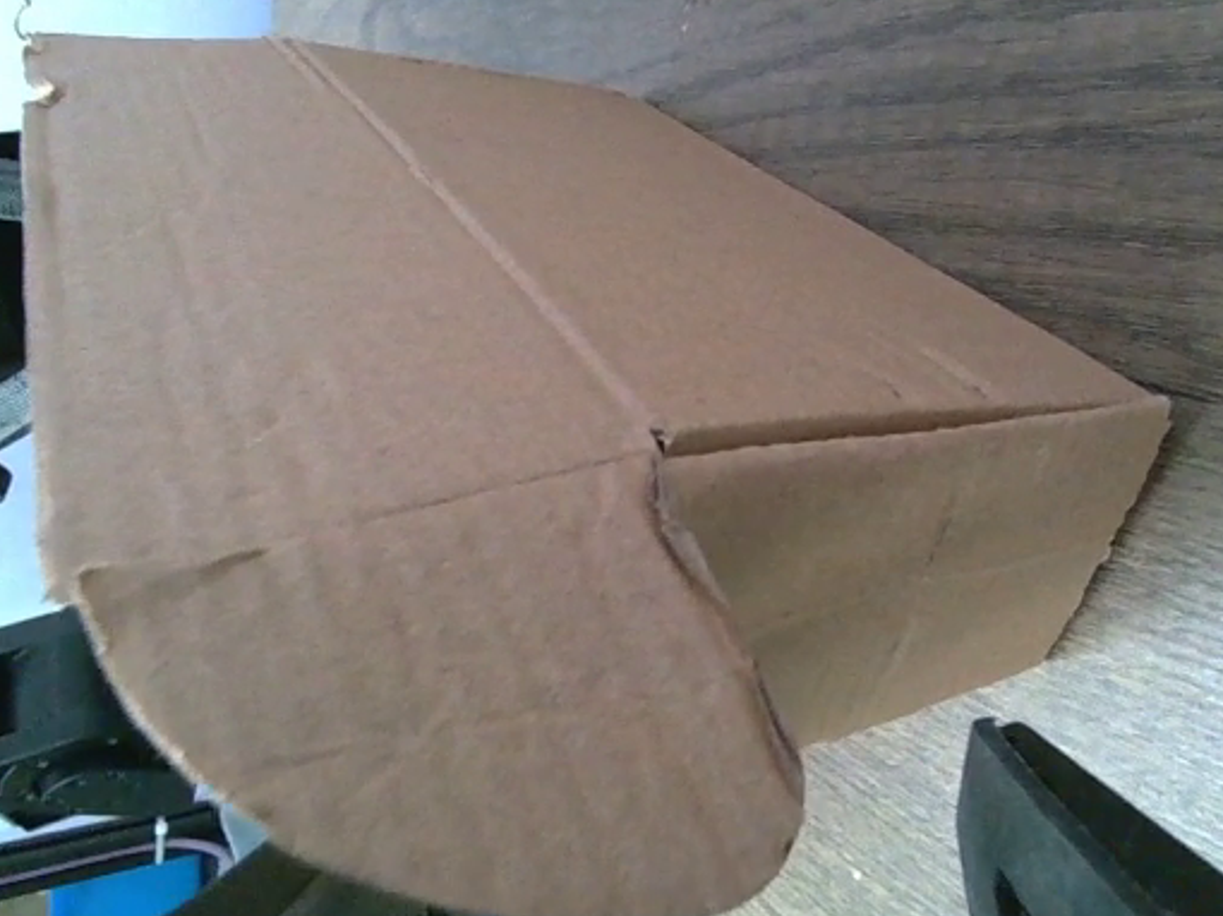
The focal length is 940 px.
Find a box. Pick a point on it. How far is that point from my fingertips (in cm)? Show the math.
Where the fingertips would meet: pixel (723, 776), depth ≈ 9.5 cm
Box: pixel (516, 473), depth ≈ 8.4 cm
Forward = object depth - fingertip depth = 8.4 - 9.5 = -1.1 cm
Right of the fingertips ≈ -1.9 cm
Down from the fingertips ≈ -3.1 cm
Total distance = sqrt(forward^2 + right^2 + down^2) = sqrt((-1.1)^2 + (-1.9)^2 + (-3.1)^2) = 3.8 cm
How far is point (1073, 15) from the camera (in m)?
0.155
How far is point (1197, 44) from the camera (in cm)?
13.9
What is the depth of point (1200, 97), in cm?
13.9
